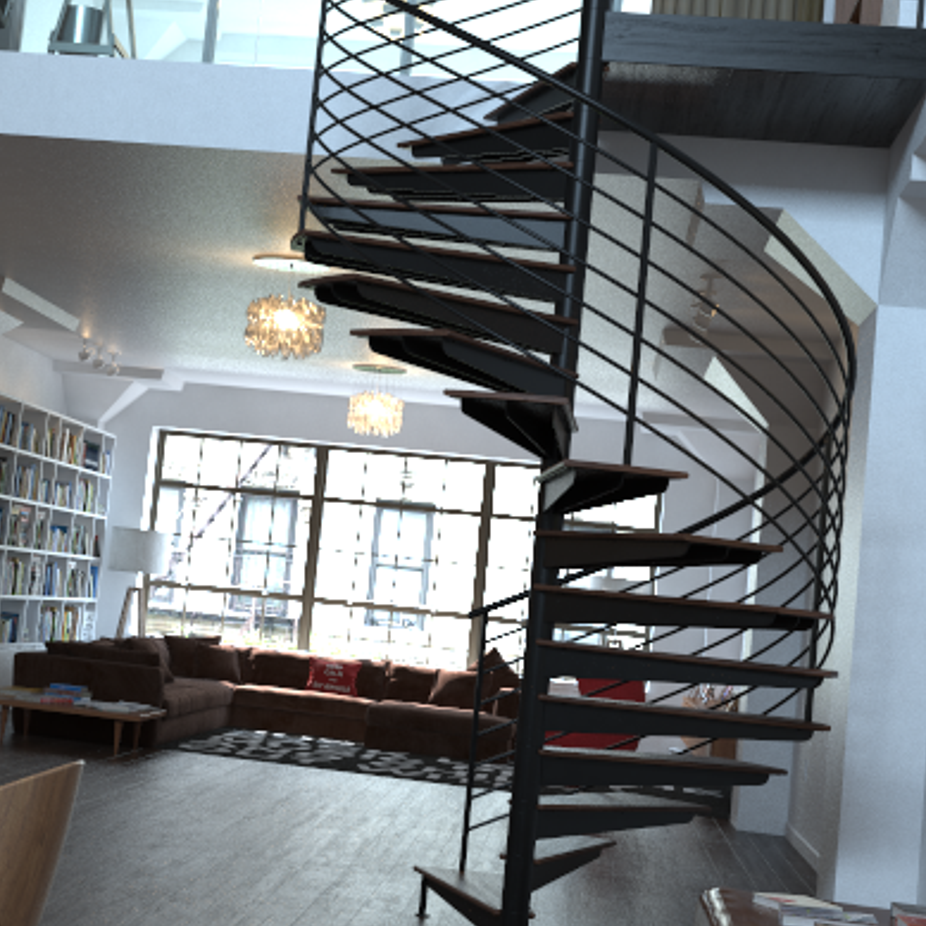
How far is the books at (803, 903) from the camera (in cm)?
596.5
